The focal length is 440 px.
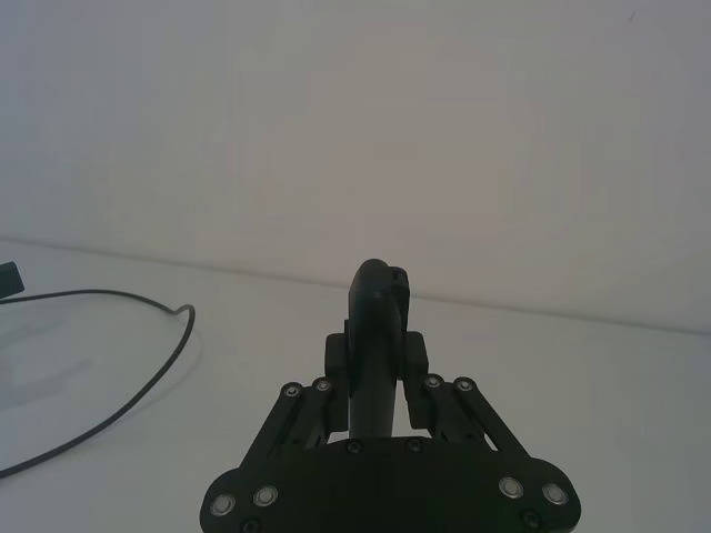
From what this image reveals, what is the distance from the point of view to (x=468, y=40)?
397 mm

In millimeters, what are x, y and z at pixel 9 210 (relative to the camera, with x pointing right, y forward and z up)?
(-513, 637, 83)

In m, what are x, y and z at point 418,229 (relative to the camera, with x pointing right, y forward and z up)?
(0.069, 0.496, 0.042)

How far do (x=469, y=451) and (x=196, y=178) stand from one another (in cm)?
50.4

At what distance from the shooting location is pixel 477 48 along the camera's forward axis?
1.306 ft

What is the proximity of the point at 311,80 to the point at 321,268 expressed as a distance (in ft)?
0.718

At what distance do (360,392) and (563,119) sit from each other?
1.197ft

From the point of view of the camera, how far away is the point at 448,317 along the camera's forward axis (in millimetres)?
467

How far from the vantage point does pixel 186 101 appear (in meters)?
0.490

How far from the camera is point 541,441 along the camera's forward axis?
0.335 m

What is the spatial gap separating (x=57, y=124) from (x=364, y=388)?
1.931 ft

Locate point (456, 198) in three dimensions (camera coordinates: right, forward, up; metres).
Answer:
(0.106, 0.469, 0.073)

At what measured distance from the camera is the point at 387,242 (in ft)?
1.683

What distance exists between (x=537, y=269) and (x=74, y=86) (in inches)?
22.89

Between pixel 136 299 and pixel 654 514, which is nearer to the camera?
pixel 654 514

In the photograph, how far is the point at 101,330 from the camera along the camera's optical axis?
436 millimetres

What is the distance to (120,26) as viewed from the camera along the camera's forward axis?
0.470m

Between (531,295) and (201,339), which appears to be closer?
(201,339)

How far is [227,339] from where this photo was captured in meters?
0.429

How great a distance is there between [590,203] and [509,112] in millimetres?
126

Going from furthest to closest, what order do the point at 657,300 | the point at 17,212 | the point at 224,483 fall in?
the point at 17,212 > the point at 657,300 > the point at 224,483

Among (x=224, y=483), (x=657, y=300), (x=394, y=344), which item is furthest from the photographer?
(x=657, y=300)

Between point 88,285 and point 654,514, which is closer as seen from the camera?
point 654,514
